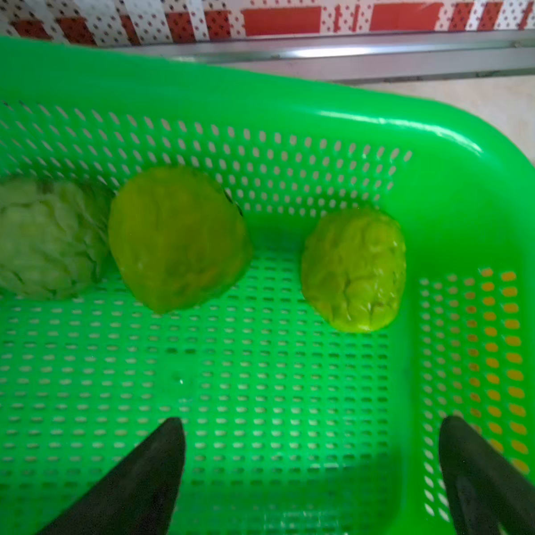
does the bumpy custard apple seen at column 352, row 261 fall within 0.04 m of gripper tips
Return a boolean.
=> false
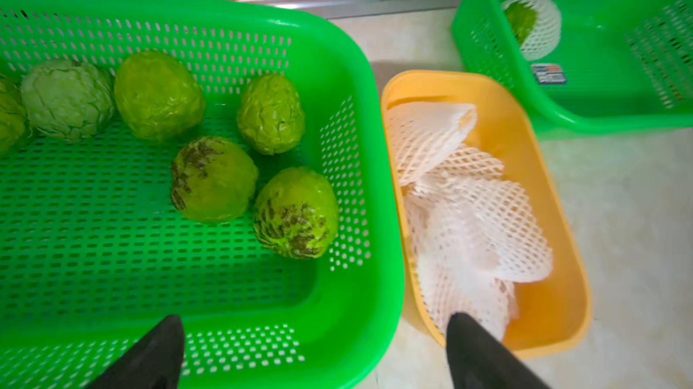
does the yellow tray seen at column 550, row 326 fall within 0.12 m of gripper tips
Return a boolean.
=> false
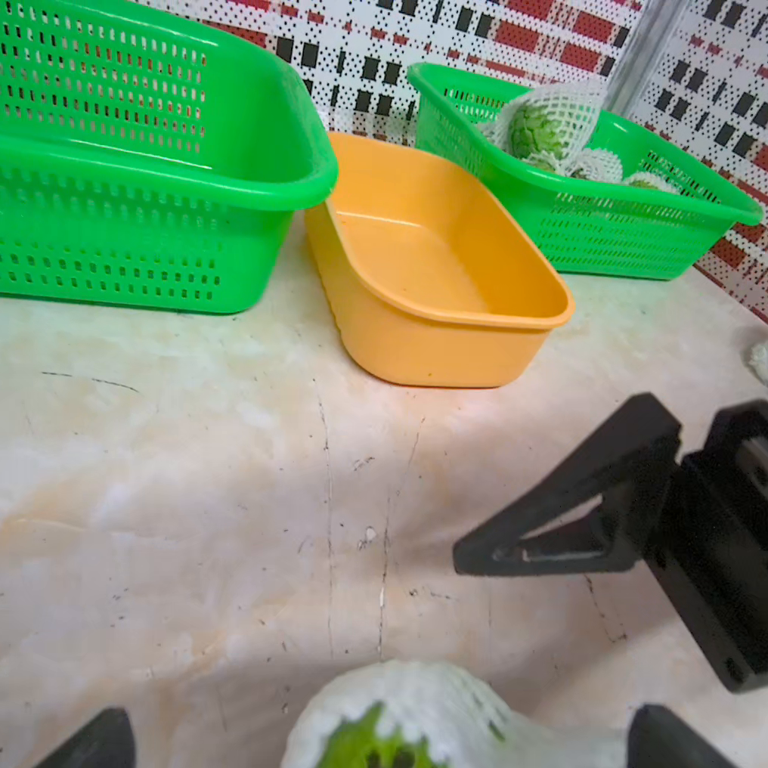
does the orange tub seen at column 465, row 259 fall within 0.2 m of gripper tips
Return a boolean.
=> false
